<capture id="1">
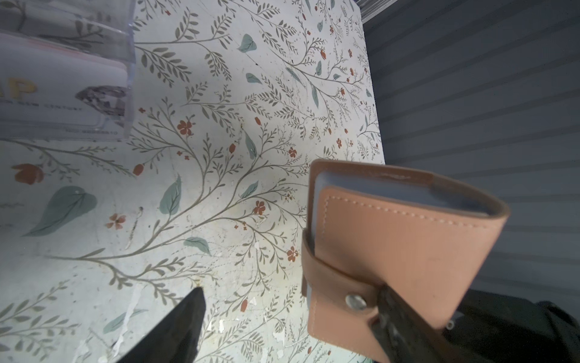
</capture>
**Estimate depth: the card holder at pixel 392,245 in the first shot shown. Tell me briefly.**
Close to 85 mm.

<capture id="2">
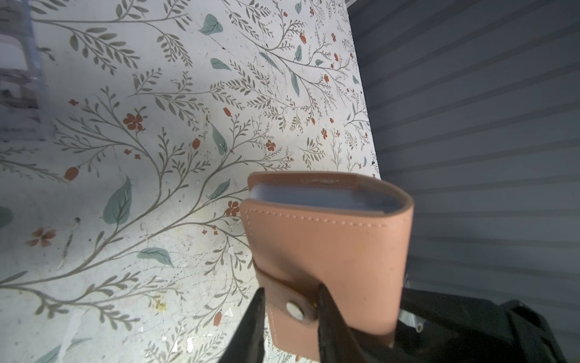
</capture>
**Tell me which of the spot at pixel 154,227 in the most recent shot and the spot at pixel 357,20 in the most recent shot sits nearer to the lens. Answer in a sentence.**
That would be the spot at pixel 154,227 in the most recent shot.

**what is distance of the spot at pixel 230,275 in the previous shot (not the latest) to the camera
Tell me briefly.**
201 mm from the camera.

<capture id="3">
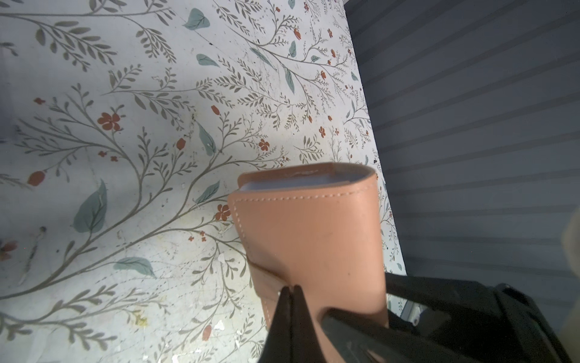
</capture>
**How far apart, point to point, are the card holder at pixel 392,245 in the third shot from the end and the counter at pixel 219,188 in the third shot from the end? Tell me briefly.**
Roughly 163 mm.

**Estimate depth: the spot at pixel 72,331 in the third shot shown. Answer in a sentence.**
That's 121 mm.

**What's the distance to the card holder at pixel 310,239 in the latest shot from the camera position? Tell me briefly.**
Approximately 90 mm.

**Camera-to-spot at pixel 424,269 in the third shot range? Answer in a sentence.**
It's about 522 mm away.

